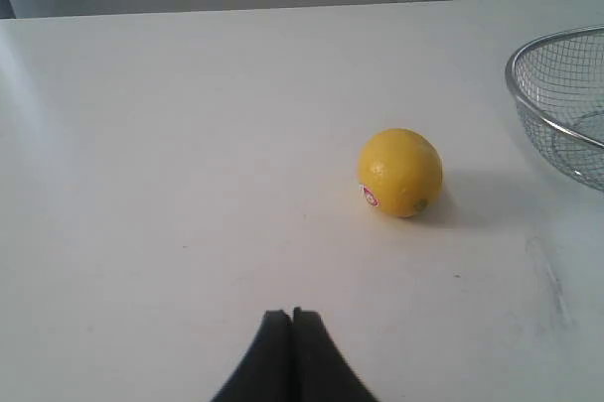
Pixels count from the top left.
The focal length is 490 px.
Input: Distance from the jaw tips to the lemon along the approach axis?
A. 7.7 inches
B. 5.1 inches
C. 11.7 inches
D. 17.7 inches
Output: A
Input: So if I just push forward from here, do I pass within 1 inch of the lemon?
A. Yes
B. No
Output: B
